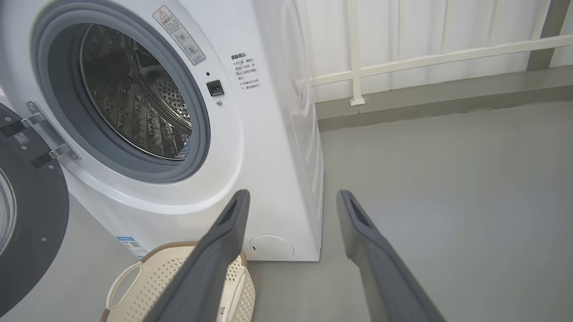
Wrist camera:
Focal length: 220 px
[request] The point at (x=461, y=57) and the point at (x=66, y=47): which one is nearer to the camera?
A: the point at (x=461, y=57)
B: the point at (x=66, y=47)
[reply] B: the point at (x=66, y=47)
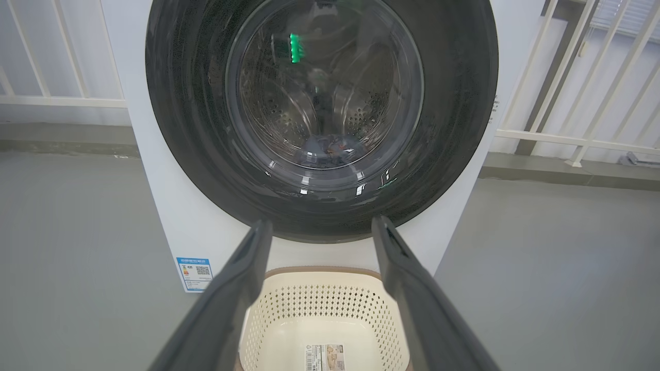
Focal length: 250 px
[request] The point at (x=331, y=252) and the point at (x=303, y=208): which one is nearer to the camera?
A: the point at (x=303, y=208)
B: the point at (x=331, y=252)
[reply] A: the point at (x=303, y=208)
